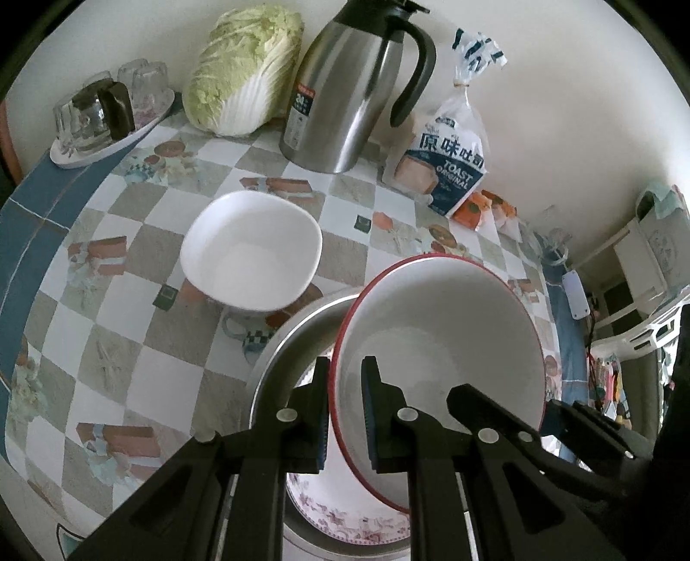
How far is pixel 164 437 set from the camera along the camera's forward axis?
6.47 inches

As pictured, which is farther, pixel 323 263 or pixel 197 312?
pixel 323 263

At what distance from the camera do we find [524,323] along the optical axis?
0.119 m

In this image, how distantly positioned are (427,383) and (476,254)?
31.9cm

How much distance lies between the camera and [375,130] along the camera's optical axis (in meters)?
0.423

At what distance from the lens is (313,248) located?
0.726 feet

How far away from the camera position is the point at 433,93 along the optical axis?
0.300 meters

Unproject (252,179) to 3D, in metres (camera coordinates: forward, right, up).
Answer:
(0.307, -0.119, 0.153)

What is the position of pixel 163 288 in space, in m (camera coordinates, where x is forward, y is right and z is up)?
(0.217, -0.178, 0.009)

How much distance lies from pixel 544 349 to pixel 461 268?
0.408 metres

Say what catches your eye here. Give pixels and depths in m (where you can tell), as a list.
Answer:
- floral plate (345, 518): 0.151 m
- Chinese cabbage (242, 69)
- steel thermos jug (349, 86): 0.244 m
- squarish white bowl (252, 250): 0.260 m
- round metal basin (293, 341): 0.179 m

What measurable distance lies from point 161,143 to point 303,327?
14.57 inches

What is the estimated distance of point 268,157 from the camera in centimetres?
33.4

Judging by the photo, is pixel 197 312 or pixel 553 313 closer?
pixel 197 312

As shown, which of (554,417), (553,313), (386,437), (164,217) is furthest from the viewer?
(553,313)

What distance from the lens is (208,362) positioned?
20.8cm

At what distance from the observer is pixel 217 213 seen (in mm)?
209

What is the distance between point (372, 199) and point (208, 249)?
237 mm
